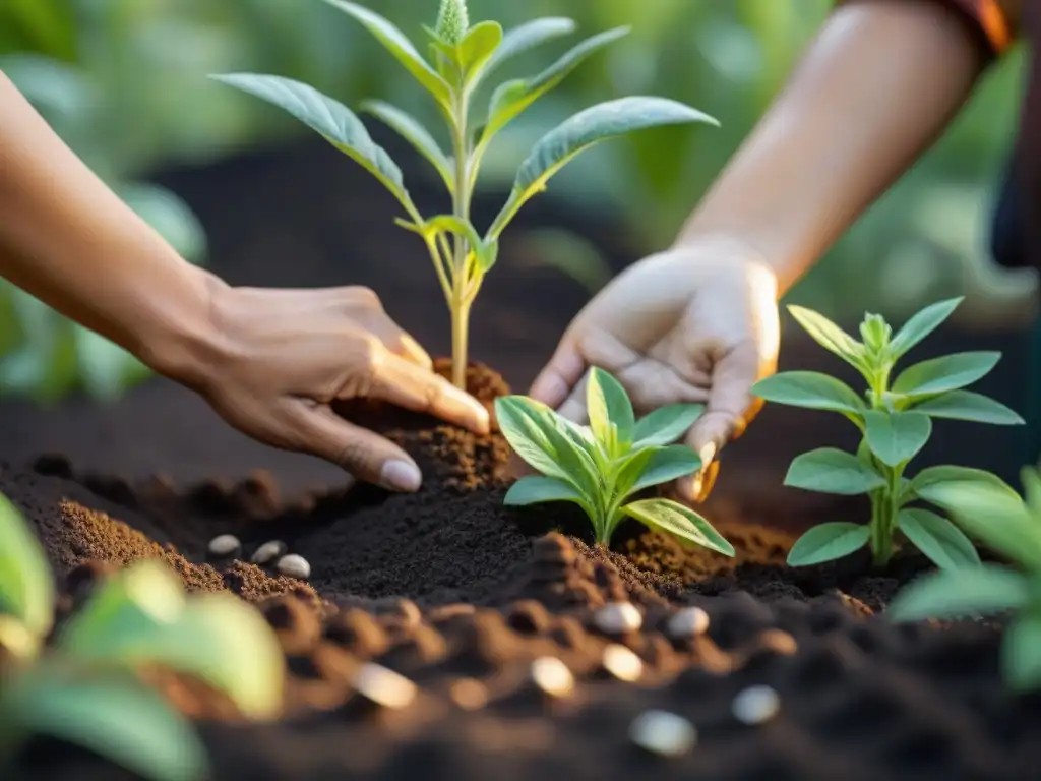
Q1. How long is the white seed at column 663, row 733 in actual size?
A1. 25 mm

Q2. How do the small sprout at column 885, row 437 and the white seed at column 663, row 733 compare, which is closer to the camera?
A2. the white seed

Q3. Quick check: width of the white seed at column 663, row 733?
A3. 15 mm

